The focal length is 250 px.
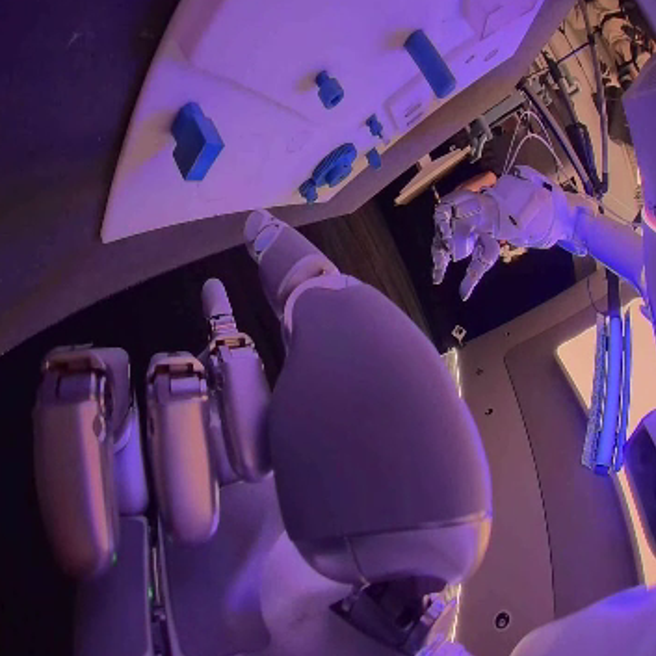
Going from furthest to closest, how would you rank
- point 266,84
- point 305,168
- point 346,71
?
point 305,168
point 346,71
point 266,84

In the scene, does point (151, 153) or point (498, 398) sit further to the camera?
point (498, 398)

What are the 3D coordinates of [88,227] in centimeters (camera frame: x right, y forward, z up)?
(-14.0, 9.8, 4.9)

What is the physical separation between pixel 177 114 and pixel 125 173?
1.48 inches

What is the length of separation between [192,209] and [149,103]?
0.333 feet

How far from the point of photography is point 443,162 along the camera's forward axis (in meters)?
1.43

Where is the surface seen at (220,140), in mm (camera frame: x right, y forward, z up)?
(-47, 96, 70)

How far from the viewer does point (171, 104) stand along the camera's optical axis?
8.1 centimetres

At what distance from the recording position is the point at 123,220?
115 mm

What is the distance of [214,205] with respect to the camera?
188mm

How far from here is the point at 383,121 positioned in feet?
0.84

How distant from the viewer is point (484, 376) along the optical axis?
2253mm

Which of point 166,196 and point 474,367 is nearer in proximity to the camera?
point 166,196

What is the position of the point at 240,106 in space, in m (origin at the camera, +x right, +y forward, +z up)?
(-0.045, 0.112, 0.099)

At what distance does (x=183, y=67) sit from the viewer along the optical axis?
69mm

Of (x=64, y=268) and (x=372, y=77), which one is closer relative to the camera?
(x=64, y=268)

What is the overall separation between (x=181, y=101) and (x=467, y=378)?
9.070ft

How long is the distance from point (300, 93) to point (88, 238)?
14.8 cm

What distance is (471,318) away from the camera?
281.6 centimetres

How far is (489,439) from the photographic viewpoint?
1653 mm

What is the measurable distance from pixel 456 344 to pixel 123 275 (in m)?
3.28

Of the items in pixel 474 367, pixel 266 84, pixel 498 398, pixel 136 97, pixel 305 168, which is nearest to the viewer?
pixel 136 97

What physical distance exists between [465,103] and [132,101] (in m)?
0.53
